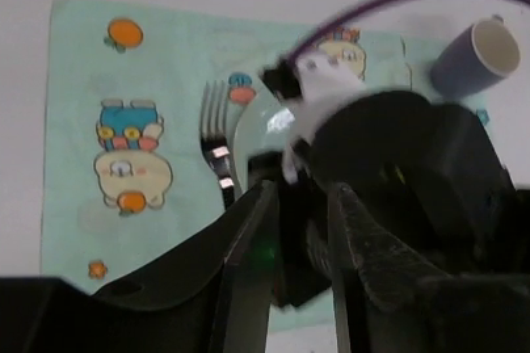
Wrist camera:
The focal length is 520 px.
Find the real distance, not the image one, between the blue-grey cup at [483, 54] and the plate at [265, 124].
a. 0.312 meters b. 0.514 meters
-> a. 0.312 meters
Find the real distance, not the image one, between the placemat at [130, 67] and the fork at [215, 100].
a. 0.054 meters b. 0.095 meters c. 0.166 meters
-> b. 0.095 meters
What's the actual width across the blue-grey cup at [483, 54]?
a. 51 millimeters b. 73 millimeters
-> b. 73 millimeters
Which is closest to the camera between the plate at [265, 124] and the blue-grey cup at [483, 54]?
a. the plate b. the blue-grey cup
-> a. the plate
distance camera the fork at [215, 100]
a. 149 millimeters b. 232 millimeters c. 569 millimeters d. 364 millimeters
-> c. 569 millimeters
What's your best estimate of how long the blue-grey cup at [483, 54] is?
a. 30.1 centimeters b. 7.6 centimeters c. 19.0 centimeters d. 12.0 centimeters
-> d. 12.0 centimeters
